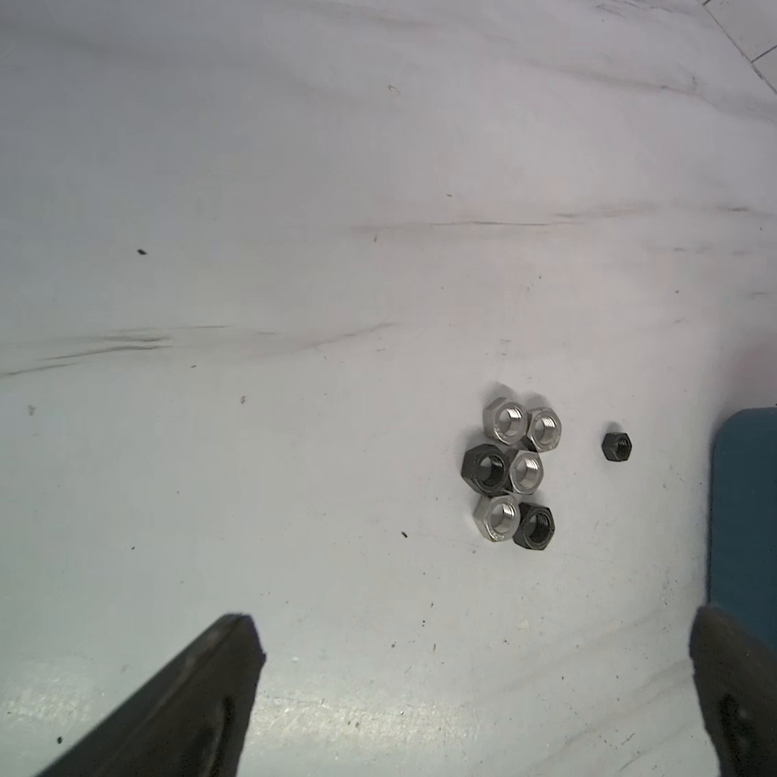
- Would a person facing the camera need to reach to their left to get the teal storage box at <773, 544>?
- yes
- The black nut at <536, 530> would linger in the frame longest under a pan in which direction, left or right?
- right
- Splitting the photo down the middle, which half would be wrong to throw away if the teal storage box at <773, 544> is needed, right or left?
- right
